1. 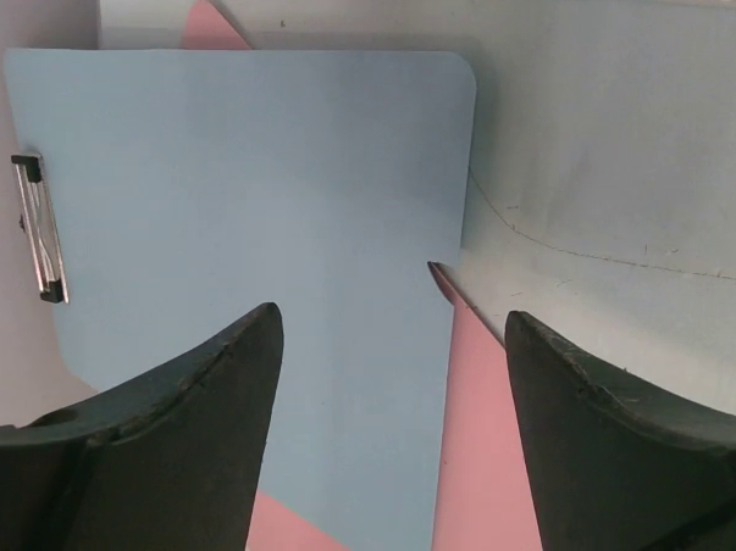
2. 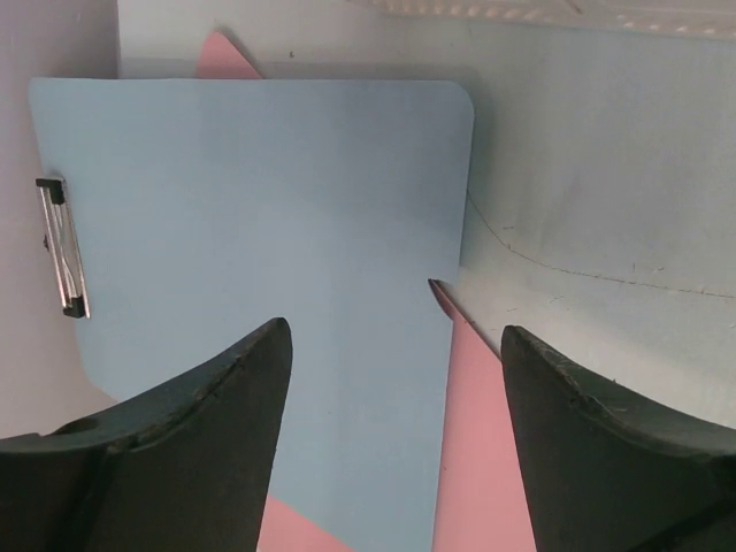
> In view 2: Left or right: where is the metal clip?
Left
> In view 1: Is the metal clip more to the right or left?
Left
